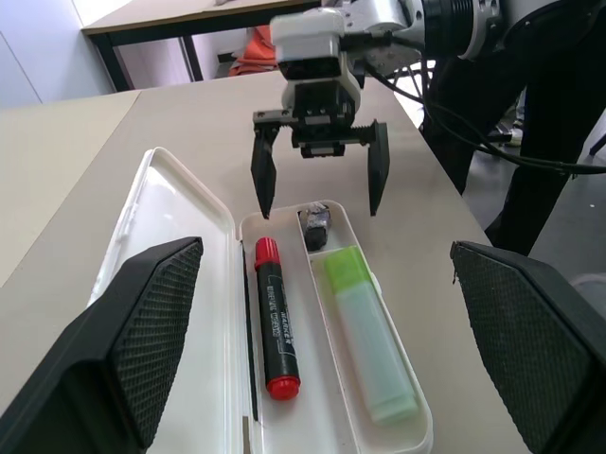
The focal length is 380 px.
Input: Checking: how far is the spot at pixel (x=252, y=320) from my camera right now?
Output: 238 millimeters.
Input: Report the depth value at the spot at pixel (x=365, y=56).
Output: 293 millimeters.
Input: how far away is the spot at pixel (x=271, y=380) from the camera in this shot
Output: 195 millimeters.
